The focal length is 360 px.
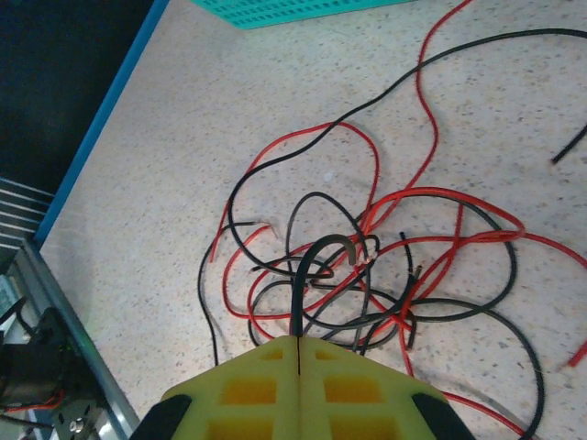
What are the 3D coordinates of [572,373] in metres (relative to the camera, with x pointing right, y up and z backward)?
(0.137, -0.074, -0.175)

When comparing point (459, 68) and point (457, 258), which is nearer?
point (457, 258)

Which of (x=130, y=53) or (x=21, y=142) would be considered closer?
(x=21, y=142)

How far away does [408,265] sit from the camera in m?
0.23

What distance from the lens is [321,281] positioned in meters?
0.27

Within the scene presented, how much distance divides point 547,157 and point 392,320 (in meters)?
0.13

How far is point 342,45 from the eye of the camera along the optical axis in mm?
330

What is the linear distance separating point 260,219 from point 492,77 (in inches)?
8.20

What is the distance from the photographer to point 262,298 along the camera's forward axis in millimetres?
296

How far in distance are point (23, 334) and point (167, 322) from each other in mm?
303

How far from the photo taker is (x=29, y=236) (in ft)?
2.08

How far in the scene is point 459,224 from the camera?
8.68 inches

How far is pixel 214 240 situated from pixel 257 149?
0.322 ft

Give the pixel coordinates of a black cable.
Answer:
(307, 266)

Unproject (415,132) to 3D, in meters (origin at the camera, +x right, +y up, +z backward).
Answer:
(0.088, 0.067, -0.263)

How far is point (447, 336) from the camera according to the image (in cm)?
21.1

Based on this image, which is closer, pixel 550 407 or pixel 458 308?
pixel 550 407

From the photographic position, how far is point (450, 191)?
0.722 ft
